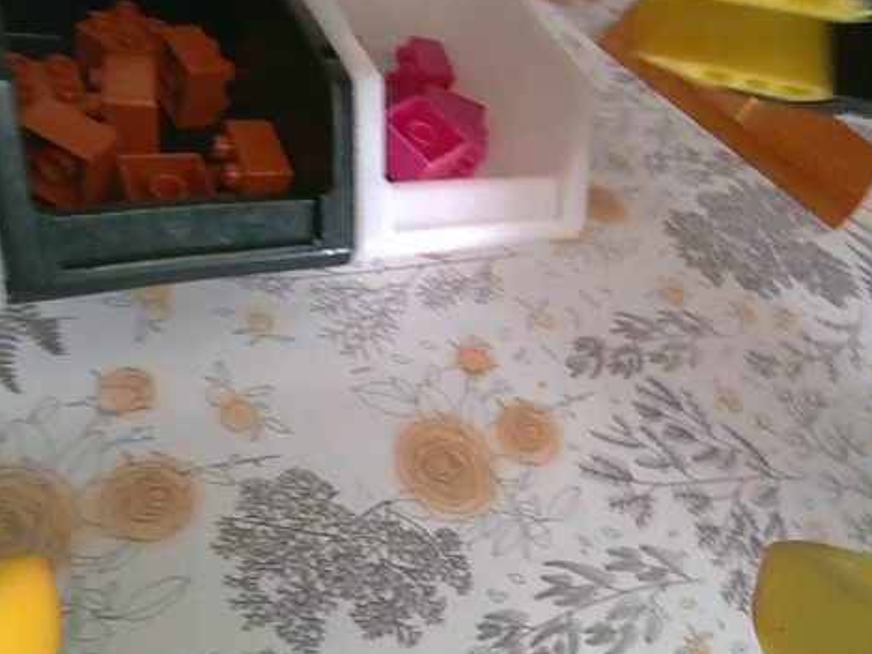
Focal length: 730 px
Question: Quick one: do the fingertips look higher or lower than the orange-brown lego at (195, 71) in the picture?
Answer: Lower.

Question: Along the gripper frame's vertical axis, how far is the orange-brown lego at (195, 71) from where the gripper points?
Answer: 3.3 cm up.

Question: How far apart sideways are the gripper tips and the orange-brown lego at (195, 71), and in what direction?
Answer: 8.5 cm to the left.

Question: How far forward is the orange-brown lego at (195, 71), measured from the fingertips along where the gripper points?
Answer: 25.1 cm.

